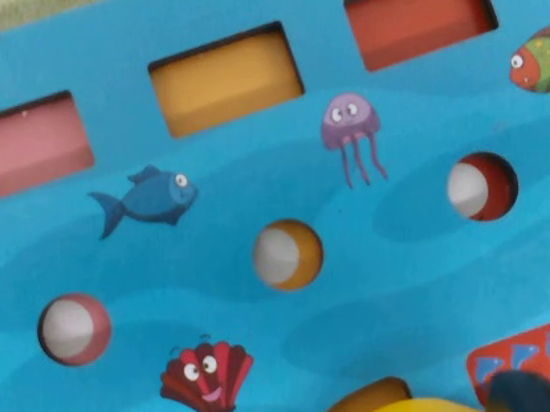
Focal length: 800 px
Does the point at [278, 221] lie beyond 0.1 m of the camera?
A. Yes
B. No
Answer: A
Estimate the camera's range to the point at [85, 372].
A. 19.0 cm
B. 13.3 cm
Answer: B
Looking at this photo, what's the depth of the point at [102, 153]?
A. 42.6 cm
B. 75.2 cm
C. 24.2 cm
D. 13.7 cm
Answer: D
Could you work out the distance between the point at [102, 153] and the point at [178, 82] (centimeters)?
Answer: 1.9 cm
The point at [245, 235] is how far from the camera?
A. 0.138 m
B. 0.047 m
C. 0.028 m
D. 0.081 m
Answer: A
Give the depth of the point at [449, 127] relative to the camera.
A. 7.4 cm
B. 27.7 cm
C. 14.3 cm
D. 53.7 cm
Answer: C
